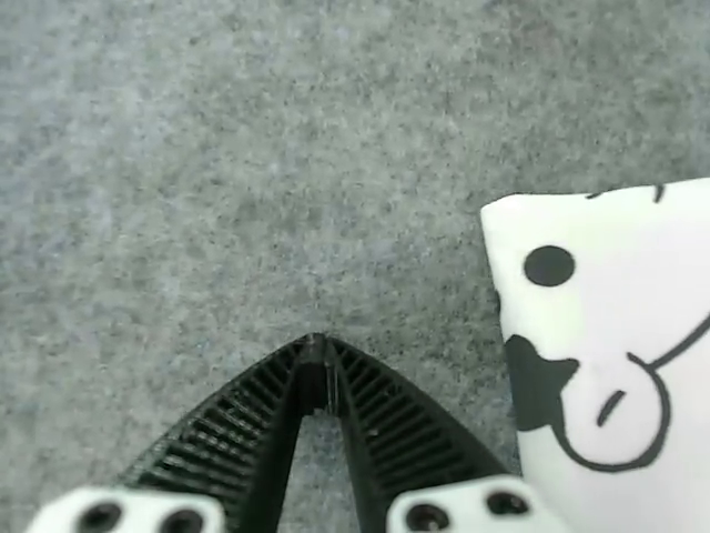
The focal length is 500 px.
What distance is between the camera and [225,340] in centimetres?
12.8

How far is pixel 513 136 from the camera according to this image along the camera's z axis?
136 millimetres

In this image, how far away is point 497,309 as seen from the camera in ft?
0.43

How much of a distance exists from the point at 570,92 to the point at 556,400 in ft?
0.27

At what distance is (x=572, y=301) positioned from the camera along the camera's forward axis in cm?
12.6

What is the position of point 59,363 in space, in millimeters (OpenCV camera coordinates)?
(-70, 25, 126)

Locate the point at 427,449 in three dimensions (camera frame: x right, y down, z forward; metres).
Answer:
(0.014, 0.032, 0.088)

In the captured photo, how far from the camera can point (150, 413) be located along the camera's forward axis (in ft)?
0.41

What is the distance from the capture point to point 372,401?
10.0cm

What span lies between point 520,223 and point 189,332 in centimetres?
9.0

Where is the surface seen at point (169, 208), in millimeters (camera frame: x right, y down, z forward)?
(-45, -14, 129)

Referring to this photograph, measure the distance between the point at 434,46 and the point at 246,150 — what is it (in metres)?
0.06

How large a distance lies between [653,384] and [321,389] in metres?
0.08

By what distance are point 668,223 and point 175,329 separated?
12.8cm

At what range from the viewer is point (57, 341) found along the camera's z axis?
0.413 feet

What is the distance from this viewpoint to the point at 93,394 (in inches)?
4.95

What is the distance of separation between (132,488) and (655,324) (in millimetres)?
118

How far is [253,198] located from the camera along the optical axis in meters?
0.13
